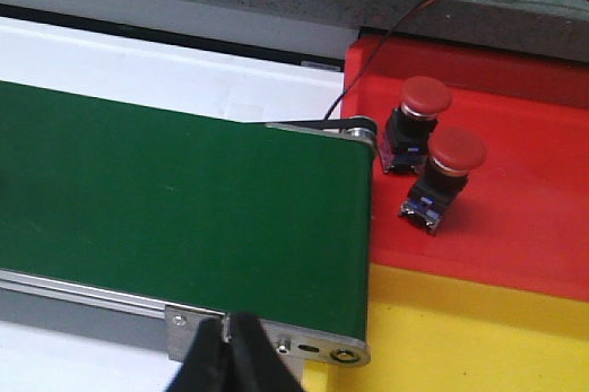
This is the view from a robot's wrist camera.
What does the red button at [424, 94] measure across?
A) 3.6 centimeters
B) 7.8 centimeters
A

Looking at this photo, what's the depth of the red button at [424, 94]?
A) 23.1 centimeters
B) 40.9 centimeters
B

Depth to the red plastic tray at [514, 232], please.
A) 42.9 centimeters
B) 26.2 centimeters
A

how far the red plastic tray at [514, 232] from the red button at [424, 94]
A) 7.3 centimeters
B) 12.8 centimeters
B

